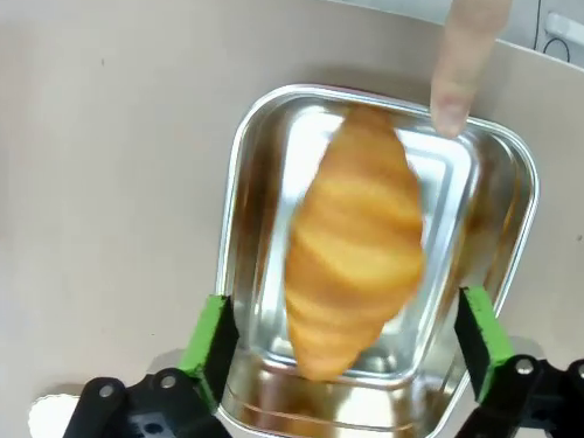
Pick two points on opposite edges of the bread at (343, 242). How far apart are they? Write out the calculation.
True size ≈ 6.1 cm
Edges: (290, 238), (422, 249)
Apparent size = √((422 − 290)² + (249 − 238)²) = 132 px
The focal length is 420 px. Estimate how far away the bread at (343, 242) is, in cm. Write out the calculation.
Distance from the camera = focal length × true size ÷ apparent size = 420 × 6.1 ÷ 132 = 19.4 cm
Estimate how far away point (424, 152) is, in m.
0.21
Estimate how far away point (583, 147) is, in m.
0.21
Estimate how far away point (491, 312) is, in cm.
13.0
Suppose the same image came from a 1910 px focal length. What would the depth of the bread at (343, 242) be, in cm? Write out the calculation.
Distance from the camera = focal length × true size ÷ apparent size = 1910 × 6.1 ÷ 132 = 88.3 cm
